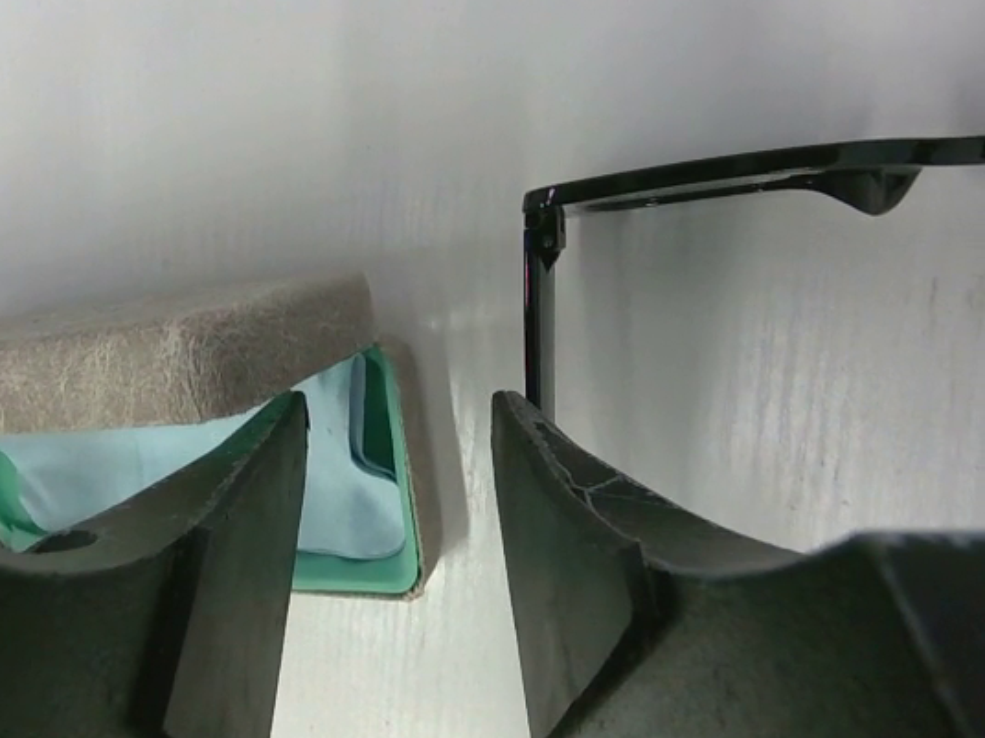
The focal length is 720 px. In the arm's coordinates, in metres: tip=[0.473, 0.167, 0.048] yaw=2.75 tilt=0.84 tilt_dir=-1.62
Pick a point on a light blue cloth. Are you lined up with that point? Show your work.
Light blue cloth: pixel (79, 472)
Going straight down, the gripper lands at: (450, 374)
Gap right in the image ≈ -0.125 m
Gap up in the image ≈ -0.041 m
Image right, in the arm's axes = (cos(yaw), sin(yaw)) = (cos(2.75), sin(2.75)) = (-0.924, 0.382)
Image up, in the arm's axes = (-sin(yaw), cos(yaw)) = (-0.382, -0.924)
Move = gap right × image right + gap up × image up = -0.125 × (-0.924, 0.382) + (-0.041) × (-0.382, -0.924) = (0.131, -0.010) m
Goal = tip + move = (0.473, 0.167) + (0.131, -0.010) = (0.604, 0.157) m
Distance to move = √(0.131² + (-0.010)²) = 0.131 m
Lined up (within 0.02 m)? 0.131 ≥ 0.02, so no
